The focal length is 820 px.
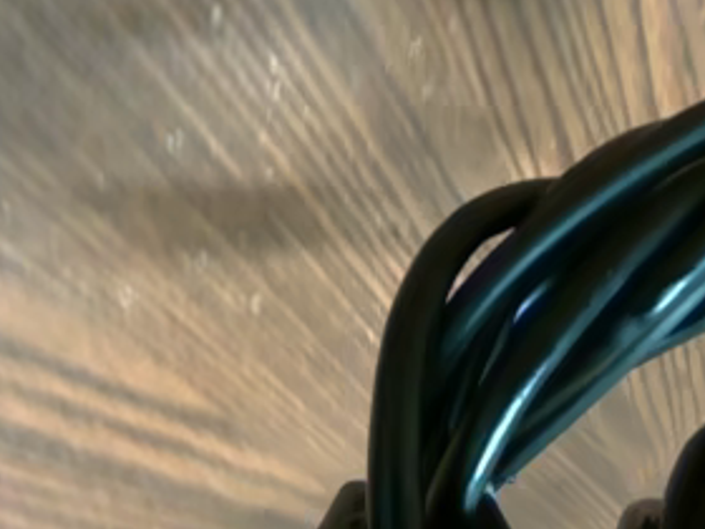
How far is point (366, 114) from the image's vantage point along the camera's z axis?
0.191 metres

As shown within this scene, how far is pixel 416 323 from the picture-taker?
8.7 centimetres

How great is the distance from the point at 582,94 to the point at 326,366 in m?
0.106

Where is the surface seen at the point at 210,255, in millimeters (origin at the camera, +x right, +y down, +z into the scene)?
(-33, -2, 198)

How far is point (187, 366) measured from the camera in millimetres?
217

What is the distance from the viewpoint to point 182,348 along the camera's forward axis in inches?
8.37

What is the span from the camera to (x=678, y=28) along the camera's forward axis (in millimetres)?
217

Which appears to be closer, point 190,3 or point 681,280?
point 681,280

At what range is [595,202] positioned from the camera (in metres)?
0.083

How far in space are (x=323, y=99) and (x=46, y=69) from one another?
5.8 cm

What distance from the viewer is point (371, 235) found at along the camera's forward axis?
217mm

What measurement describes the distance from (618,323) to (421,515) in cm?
2.8

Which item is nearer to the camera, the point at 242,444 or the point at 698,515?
the point at 698,515

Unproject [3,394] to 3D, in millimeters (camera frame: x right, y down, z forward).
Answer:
(-80, 30, 198)

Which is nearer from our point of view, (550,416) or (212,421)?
(550,416)

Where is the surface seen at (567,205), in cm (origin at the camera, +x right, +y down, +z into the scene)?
(2.3, -0.6, 8.4)

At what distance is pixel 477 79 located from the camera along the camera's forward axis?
0.199m

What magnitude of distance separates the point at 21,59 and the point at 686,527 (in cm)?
13.5

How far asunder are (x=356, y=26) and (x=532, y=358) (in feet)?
0.372

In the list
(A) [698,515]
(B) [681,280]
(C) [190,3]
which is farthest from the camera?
(C) [190,3]

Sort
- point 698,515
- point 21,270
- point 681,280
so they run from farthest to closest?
point 21,270 → point 698,515 → point 681,280

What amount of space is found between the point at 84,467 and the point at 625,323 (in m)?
0.178

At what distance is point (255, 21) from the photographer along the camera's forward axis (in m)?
0.166
